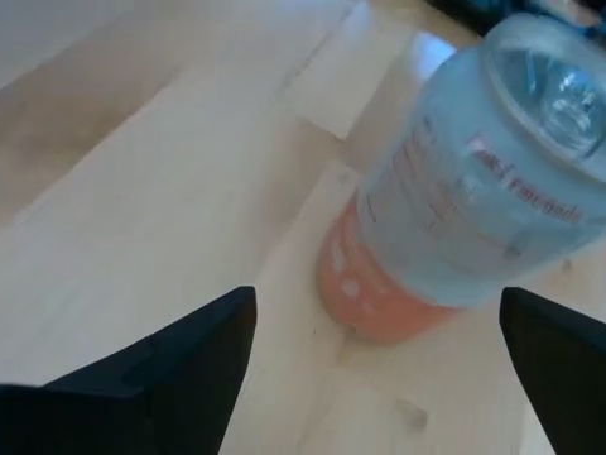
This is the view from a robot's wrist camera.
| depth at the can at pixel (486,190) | 91 mm |
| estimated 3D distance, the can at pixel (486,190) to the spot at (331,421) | 114 mm |
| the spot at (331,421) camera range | 160 mm |
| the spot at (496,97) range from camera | 87 mm |
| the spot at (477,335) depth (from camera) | 196 mm |
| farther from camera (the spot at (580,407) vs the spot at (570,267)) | the spot at (570,267) |
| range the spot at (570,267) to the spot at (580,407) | 198 mm |
